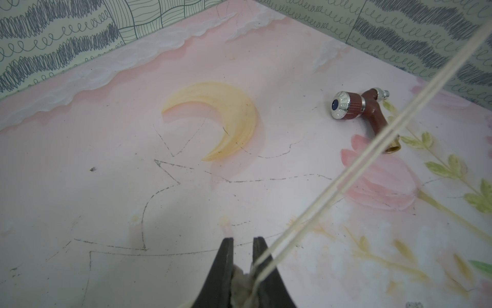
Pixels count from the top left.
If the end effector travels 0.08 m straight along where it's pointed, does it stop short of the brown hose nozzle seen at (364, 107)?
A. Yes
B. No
A. Yes

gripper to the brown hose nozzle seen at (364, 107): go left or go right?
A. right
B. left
A. right

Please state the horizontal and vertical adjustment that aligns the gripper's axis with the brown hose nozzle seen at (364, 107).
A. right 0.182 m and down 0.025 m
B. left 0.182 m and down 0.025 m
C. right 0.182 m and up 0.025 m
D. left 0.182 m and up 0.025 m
C. right 0.182 m and up 0.025 m

